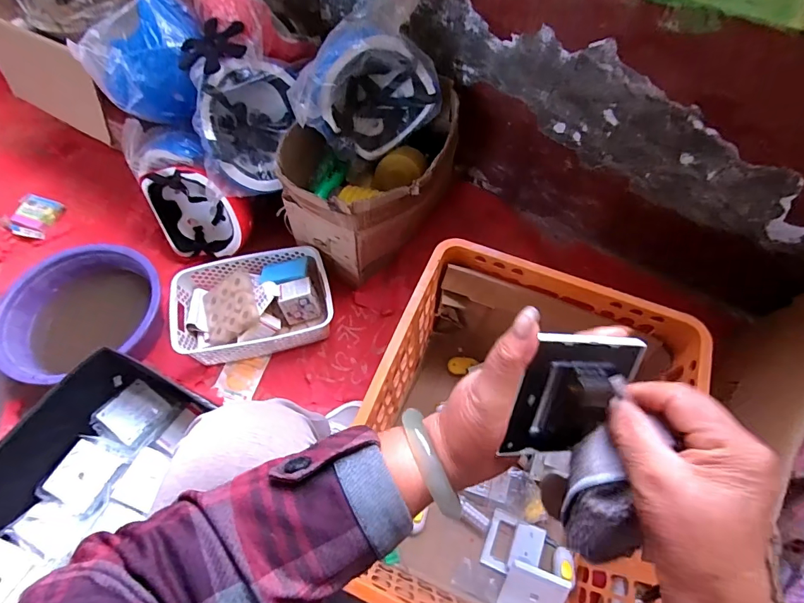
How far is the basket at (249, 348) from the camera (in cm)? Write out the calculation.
Endpoints: (168, 323), (331, 291)
Physical span ≈ 33.6 cm
Span in the image = √((331 − 168)² + (323 − 291)²) = 166 px
Focal length ≈ 430 px
Distance from the camera = focal length × physical span ÷ span in the image = 430 × 33.6 ÷ 166 = 87.0 cm
